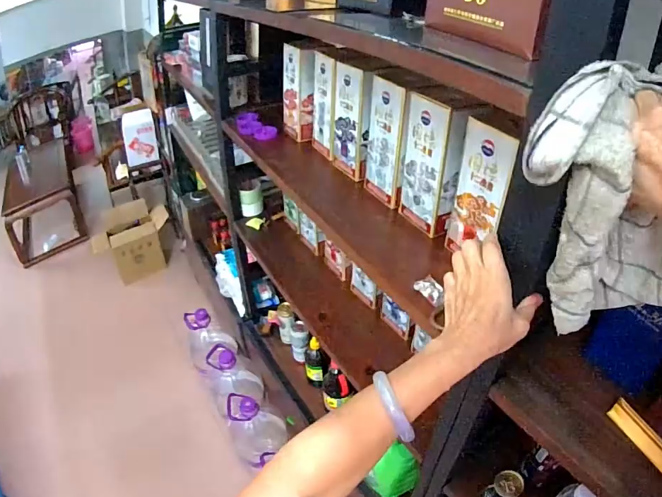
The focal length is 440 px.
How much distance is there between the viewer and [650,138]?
0.680ft

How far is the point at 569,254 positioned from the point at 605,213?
2.11 inches

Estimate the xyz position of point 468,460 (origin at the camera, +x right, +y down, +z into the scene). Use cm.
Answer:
(22.9, 37.2, 66.9)

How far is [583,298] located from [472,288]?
113 millimetres

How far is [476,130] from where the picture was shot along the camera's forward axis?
0.57m

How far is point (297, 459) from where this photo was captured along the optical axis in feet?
1.02

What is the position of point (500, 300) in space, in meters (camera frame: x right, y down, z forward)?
(0.155, 0.048, 0.375)

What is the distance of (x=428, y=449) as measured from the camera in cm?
73.0

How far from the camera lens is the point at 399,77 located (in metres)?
0.66

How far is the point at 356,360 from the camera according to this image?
0.96 m

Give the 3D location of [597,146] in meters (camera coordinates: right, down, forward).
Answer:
(0.162, -0.065, 0.227)

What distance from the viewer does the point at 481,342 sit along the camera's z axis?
366 millimetres

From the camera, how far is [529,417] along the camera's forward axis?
45.6cm

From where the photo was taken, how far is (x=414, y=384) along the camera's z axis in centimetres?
35.0
